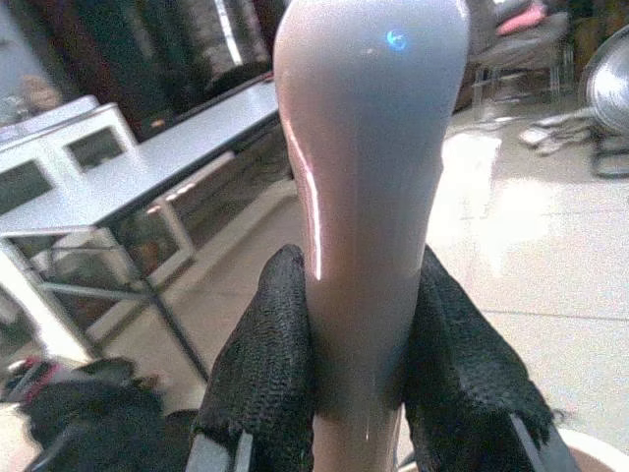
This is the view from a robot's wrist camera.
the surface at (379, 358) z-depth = 6.9 centimeters
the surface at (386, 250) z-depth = 6.0 centimeters
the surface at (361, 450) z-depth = 8.1 centimeters
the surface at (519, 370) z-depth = 6.2 centimeters
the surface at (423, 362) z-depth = 7.0 centimeters
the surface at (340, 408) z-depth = 7.3 centimeters
